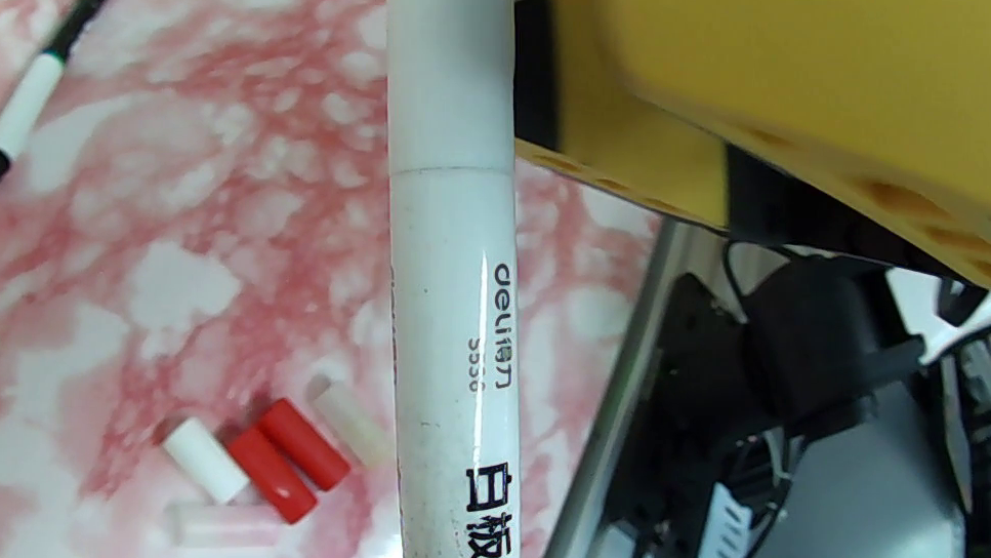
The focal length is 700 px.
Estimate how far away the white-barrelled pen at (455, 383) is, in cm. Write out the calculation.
True size ≈ 1.4 cm
Edge pixels: (396, 384), (517, 382)
Size in pixels = √((517 − 396)² + (384 − 382)²) = 121 px
Distance = focal length × true size / size in pixels = 700 × 1.4 / 121 = 8.1 cm
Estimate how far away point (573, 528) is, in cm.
32.6
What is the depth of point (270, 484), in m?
0.237
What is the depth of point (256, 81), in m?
0.324
